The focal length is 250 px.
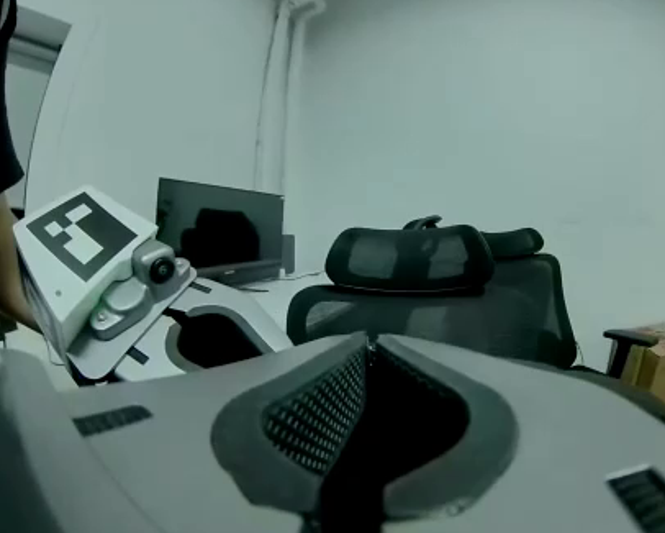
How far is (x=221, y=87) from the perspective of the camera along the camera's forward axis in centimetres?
113.6

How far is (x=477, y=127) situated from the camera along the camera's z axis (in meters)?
1.146

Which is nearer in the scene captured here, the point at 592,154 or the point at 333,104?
the point at 592,154

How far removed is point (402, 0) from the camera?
1178mm

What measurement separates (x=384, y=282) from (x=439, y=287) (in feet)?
0.422

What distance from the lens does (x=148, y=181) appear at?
3.100 feet

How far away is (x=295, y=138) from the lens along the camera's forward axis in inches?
63.75

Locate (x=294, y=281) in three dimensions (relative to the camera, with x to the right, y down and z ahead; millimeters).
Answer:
(-224, 88, 1471)

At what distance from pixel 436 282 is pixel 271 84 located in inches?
64.78

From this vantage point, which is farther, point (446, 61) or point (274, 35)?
point (274, 35)

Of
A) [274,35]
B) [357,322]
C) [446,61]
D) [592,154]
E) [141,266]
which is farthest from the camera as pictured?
[274,35]

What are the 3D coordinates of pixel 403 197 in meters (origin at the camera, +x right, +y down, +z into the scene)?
(0.427, -0.408, 1.407)

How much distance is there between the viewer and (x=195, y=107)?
1.048 m

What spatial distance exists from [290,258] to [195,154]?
31.96 inches

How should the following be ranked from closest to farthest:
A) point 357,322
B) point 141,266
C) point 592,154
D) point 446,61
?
1. point 141,266
2. point 357,322
3. point 592,154
4. point 446,61

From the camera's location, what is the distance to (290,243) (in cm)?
157.8

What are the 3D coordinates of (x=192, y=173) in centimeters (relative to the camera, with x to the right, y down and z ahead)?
(-71.5, -43.4, 112.2)

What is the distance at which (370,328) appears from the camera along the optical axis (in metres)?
0.514

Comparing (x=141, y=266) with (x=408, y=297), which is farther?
(x=408, y=297)

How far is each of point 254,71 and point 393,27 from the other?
3.558 feet

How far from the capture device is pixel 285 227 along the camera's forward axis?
167.8cm

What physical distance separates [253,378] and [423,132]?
5.202 feet

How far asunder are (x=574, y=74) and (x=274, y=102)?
6.591 ft
